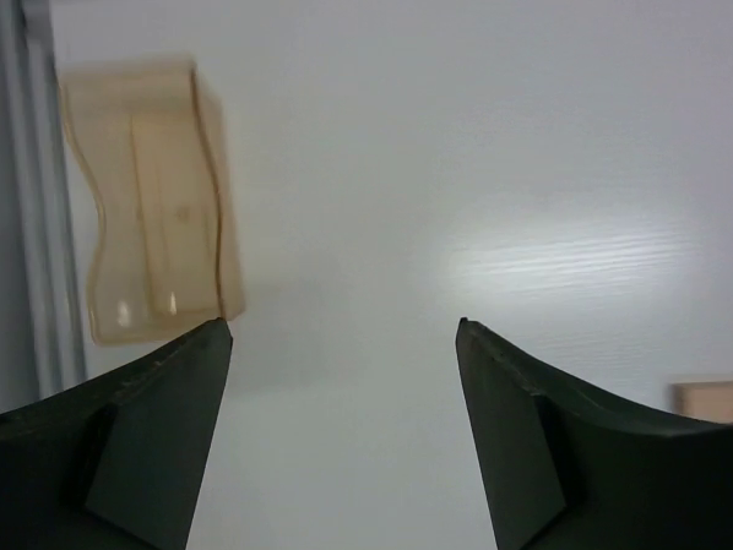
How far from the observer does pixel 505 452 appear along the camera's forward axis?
102 millimetres

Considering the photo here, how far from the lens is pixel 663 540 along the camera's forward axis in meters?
0.055

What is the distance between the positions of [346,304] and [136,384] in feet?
0.841

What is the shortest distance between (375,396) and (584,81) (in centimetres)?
27.3

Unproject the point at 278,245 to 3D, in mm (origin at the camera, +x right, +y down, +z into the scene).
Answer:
(-63, -21, 347)

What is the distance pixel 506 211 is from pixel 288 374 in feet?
0.647

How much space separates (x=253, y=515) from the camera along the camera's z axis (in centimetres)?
35.1

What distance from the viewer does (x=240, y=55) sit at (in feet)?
1.127

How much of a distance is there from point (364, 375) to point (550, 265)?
15.7 cm

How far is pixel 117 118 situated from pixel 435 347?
0.938 ft

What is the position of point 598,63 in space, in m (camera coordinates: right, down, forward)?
(0.168, -0.153, 0.344)

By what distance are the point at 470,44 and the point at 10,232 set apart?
0.385 metres

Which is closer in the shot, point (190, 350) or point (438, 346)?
point (190, 350)

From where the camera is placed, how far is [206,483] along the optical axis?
13.79 inches

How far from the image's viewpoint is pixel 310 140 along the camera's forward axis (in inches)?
13.60

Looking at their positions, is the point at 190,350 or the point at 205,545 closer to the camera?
the point at 190,350

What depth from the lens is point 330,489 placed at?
0.350 meters

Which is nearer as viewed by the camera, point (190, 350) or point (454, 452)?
point (190, 350)

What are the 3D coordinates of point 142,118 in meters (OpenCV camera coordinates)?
(-0.163, -0.114, 0.345)

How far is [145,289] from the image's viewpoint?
1.149 feet

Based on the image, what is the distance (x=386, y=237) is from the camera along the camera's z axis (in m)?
0.347
